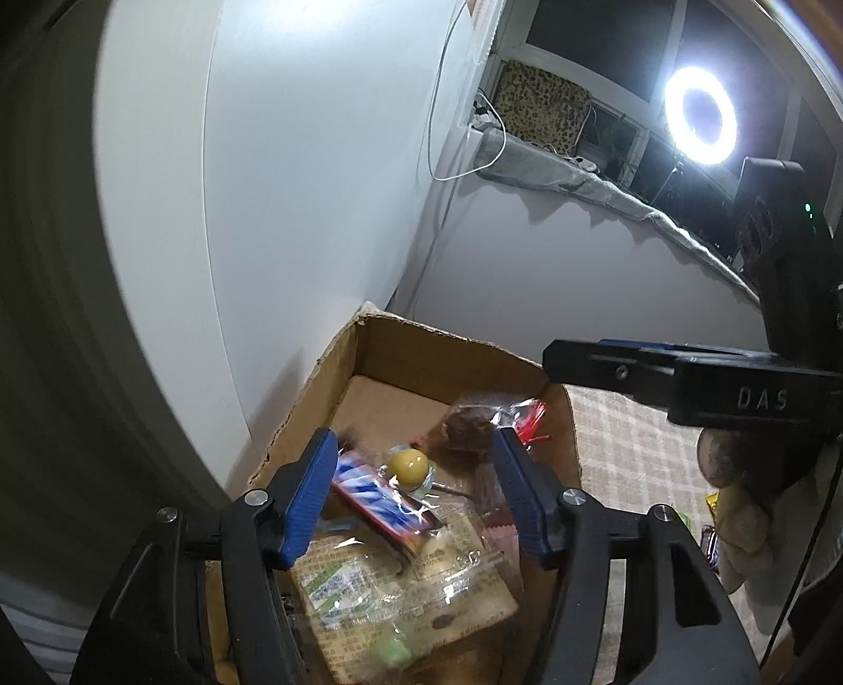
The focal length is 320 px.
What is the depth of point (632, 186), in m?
1.026
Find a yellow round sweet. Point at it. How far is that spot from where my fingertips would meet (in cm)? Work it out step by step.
Where the fingertips would meet: pixel (414, 434), depth ≈ 13.1 cm
Yellow round sweet: pixel (408, 465), depth ≈ 19.5 cm
Forward = object depth - fingertip depth = 19.5 - 13.1 = 6.4 cm
Right of the fingertips ≈ -0.4 cm
Down from the fingertips ≈ 3.8 cm
Straight-line distance = sqrt(forward^2 + right^2 + down^2) = sqrt(6.4^2 + (-0.4)^2 + 3.8^2) = 7.5 cm
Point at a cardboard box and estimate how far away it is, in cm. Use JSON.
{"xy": [388, 377], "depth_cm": 25.9}
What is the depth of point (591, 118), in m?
0.894
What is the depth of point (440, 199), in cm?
63.3
